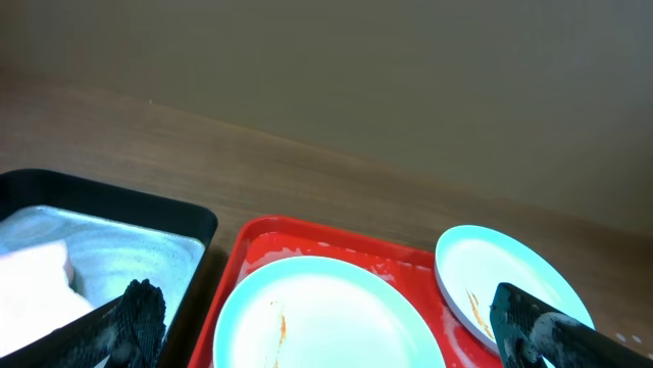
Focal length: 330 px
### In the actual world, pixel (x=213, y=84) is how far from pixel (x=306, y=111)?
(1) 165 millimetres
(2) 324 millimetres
(1)

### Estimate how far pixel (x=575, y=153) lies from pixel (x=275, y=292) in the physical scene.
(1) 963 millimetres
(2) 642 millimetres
(2)

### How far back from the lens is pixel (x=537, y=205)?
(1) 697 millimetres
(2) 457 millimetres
(1)

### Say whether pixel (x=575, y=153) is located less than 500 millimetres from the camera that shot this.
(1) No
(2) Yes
(1)

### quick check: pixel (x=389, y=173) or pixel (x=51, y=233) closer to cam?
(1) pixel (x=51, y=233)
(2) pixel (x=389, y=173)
(1)

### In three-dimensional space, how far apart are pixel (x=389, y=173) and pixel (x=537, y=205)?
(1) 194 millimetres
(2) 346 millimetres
(2)

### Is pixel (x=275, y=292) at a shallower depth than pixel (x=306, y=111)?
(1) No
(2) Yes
(2)

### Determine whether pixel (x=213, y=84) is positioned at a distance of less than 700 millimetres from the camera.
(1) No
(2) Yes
(2)

